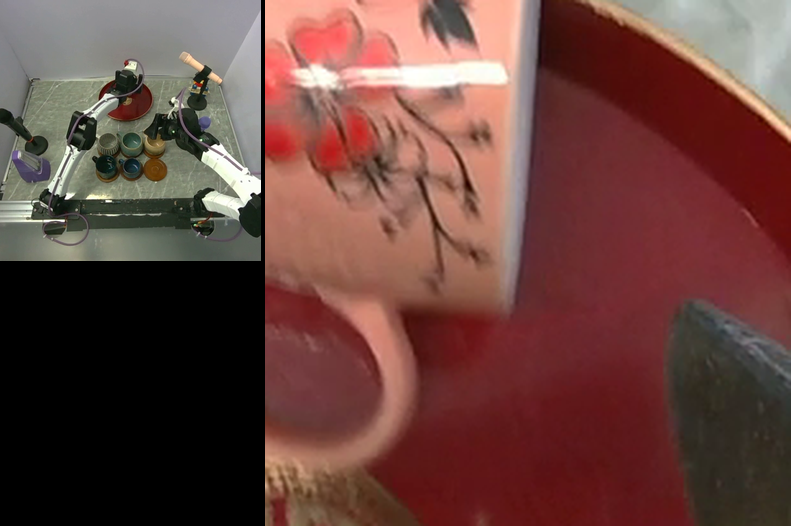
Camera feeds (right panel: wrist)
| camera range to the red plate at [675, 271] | 23.7 centimetres. |
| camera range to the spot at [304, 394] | 21.9 centimetres. |
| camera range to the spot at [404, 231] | 16.5 centimetres. |
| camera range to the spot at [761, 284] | 23.7 centimetres. |
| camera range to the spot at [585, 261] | 23.5 centimetres. |
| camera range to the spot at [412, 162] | 15.8 centimetres. |
